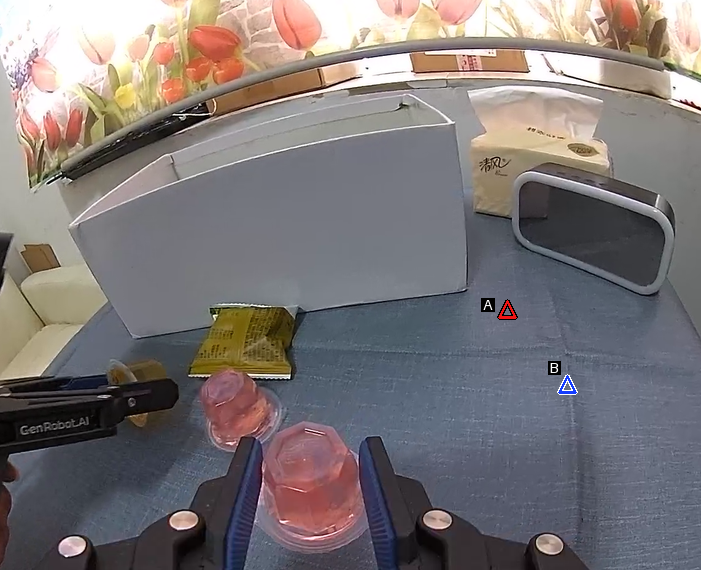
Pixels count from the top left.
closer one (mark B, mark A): Mark B
